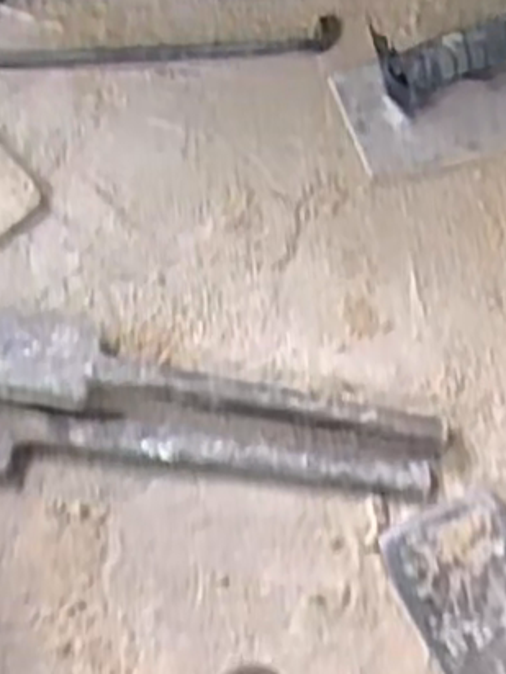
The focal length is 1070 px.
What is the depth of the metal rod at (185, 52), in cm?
72.9
